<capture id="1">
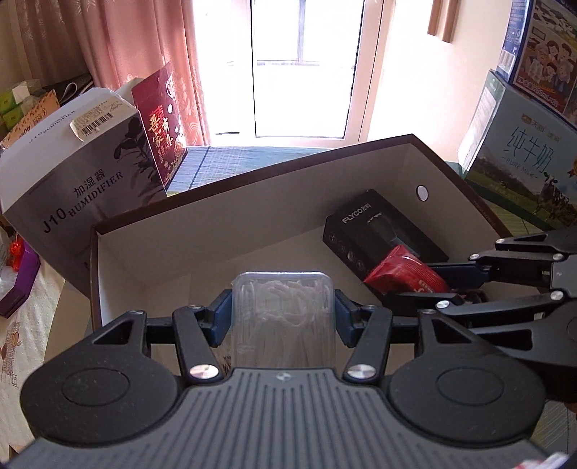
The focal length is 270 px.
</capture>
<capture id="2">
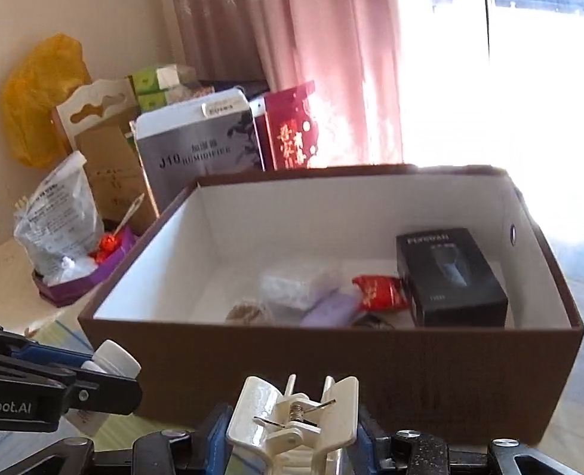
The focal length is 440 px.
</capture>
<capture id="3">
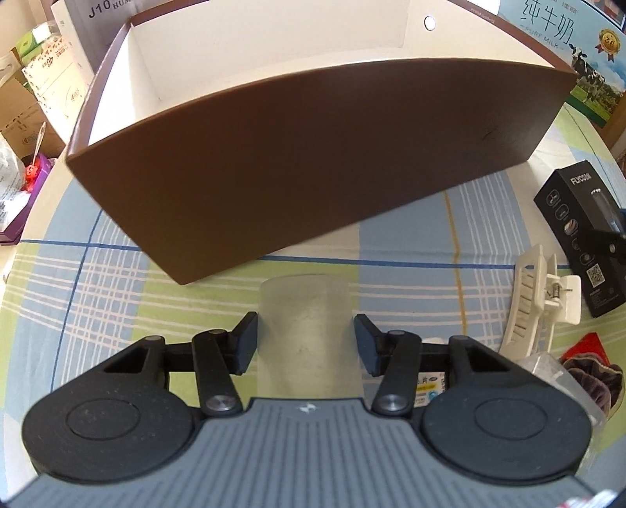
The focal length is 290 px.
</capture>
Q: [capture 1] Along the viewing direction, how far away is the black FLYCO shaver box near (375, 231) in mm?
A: About 277 mm
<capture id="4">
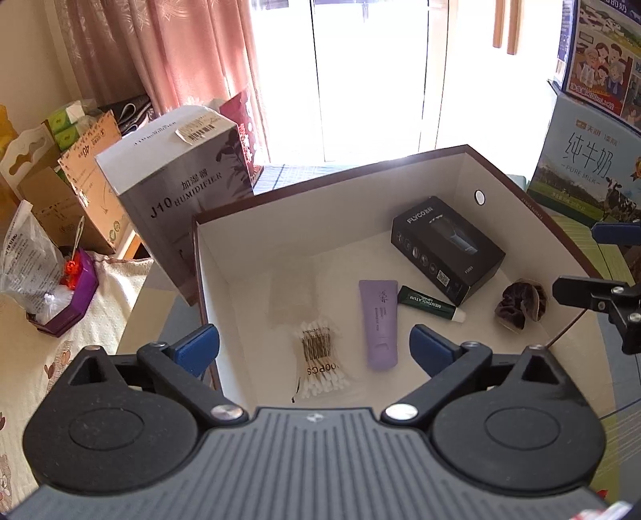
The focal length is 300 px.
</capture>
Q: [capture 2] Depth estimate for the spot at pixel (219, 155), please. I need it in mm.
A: About 504 mm
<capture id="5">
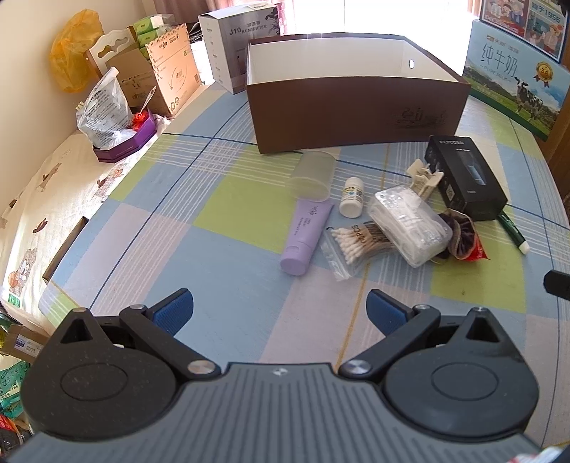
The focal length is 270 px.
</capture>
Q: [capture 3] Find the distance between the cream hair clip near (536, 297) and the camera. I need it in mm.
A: About 124 mm
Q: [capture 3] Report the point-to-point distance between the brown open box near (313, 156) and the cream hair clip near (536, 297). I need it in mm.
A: About 143 mm
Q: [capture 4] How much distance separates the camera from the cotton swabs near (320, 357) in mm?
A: About 270 mm
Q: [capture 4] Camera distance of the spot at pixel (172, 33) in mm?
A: About 917 mm
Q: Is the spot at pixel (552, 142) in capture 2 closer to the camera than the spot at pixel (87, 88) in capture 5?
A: No
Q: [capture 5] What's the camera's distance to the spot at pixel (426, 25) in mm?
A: About 1091 mm
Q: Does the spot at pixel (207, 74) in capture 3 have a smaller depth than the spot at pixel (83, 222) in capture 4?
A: Yes
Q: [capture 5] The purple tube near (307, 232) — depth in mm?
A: About 281 mm
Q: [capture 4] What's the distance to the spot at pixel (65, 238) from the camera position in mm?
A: About 782 mm
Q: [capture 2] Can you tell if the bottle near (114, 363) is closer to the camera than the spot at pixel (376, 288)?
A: Yes
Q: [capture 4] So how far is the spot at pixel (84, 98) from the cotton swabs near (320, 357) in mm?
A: About 1815 mm
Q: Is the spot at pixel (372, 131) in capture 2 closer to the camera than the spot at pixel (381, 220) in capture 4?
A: No
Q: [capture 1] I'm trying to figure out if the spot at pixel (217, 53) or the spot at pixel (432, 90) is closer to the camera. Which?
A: The spot at pixel (432, 90)
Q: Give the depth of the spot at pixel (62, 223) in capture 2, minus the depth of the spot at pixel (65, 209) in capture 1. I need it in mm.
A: 999 mm
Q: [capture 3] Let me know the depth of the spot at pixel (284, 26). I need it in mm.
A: About 259 mm
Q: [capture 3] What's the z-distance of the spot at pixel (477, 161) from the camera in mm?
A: About 189 mm
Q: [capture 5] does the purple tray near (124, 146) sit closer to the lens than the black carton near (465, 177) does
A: No
